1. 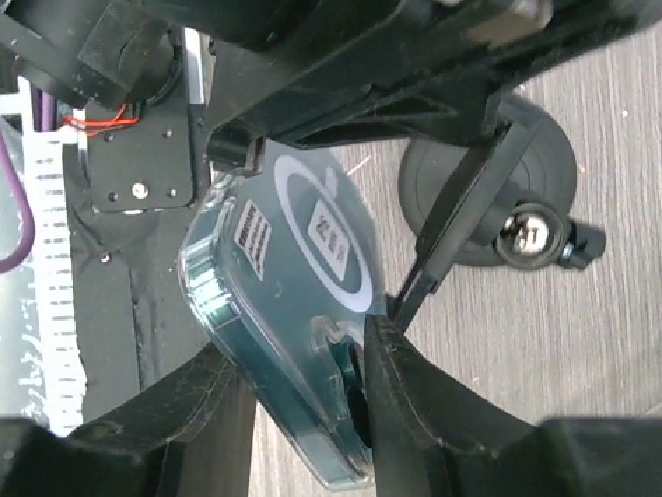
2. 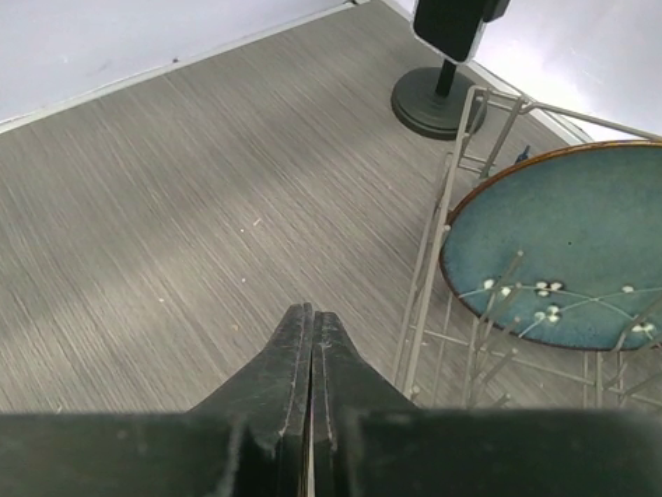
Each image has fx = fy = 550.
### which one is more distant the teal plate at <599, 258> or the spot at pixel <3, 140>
The spot at pixel <3, 140>

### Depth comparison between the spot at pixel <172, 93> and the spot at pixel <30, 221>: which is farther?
The spot at pixel <172, 93>

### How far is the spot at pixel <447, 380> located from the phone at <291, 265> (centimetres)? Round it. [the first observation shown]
4 centimeters

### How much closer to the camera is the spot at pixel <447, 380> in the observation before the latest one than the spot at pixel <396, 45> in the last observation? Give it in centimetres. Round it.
63 centimeters

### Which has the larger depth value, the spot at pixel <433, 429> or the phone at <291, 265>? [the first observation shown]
The phone at <291, 265>

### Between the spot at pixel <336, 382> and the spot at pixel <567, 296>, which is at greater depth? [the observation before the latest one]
The spot at pixel <567, 296>

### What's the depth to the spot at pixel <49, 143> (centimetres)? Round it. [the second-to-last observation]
37 centimeters

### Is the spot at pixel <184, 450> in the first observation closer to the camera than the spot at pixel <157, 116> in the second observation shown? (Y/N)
Y

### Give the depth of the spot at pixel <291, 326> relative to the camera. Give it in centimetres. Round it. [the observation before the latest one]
11 centimeters

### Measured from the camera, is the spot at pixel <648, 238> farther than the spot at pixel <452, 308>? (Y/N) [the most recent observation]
N

